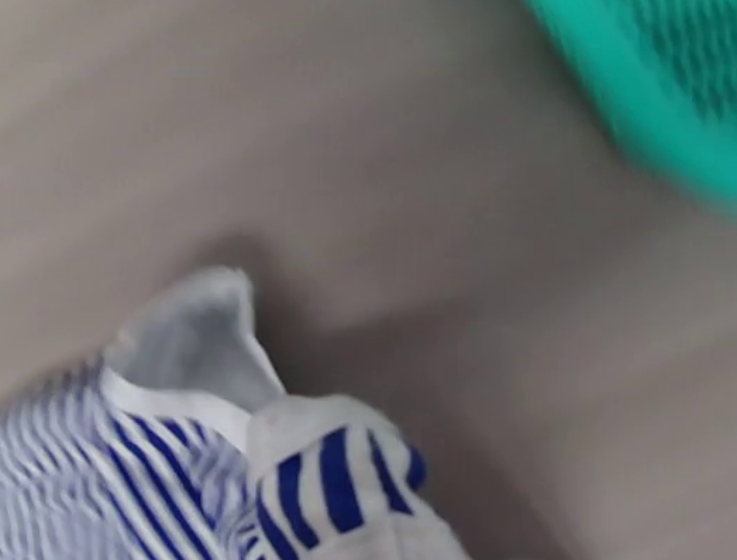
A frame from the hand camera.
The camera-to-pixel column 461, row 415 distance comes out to 20 cm.
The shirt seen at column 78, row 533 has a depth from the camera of 22 cm.
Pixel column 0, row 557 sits 23 cm from the camera.
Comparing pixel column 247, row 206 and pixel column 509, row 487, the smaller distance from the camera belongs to pixel column 509, row 487.
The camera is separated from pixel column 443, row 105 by 22 cm.
